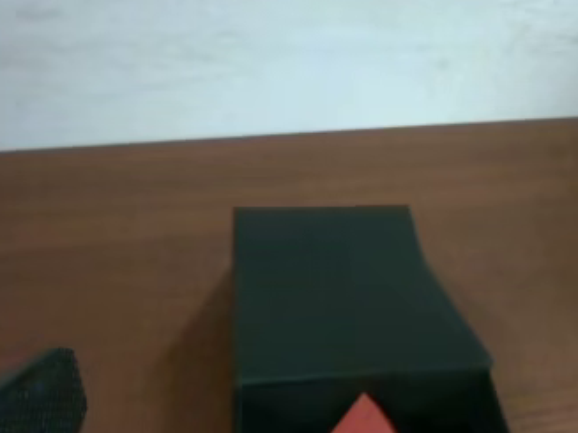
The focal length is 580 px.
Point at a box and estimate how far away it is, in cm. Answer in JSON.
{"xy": [349, 324], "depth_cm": 48.9}
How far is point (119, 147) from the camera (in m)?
0.681
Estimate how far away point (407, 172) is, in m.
0.716
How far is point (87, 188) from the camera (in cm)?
62.9
